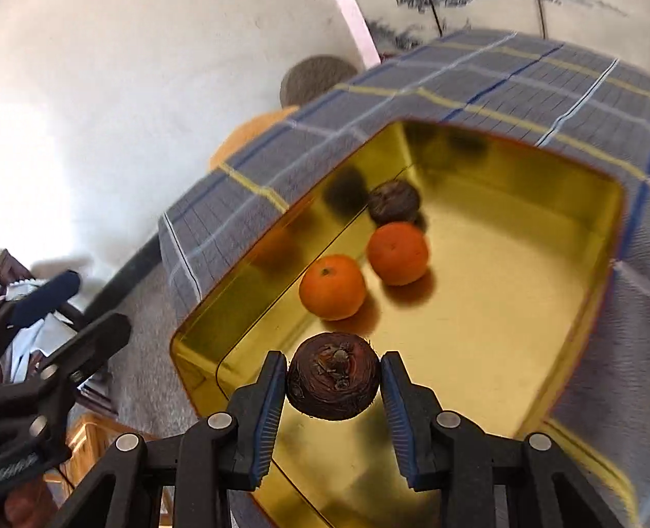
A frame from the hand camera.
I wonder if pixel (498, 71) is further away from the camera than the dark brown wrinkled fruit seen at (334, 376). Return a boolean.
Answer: true
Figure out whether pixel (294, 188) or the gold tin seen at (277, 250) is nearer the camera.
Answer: the gold tin seen at (277, 250)
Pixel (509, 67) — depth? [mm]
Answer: roughly 315mm
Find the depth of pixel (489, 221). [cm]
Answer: roughly 19.0cm
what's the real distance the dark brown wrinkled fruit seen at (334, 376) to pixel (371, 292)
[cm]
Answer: roughly 10.0cm
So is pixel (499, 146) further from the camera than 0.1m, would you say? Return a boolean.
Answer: true
